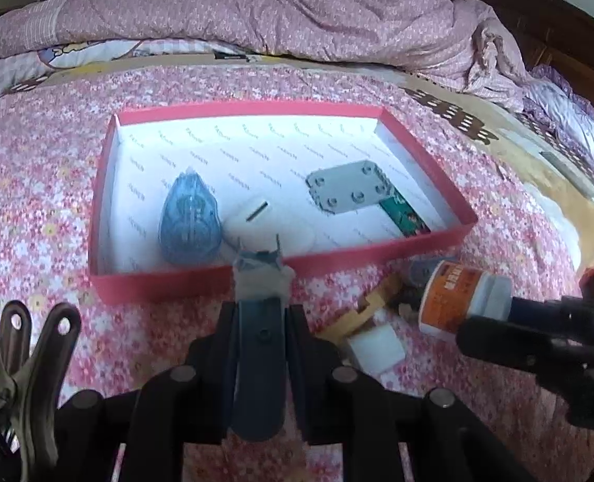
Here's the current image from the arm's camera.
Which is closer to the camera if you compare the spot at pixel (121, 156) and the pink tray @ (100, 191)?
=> pink tray @ (100, 191)
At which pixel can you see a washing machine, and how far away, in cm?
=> no washing machine in this image
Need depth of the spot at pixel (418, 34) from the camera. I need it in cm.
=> 61.7
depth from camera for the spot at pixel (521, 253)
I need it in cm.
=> 28.2
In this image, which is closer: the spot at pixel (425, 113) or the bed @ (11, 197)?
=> bed @ (11, 197)
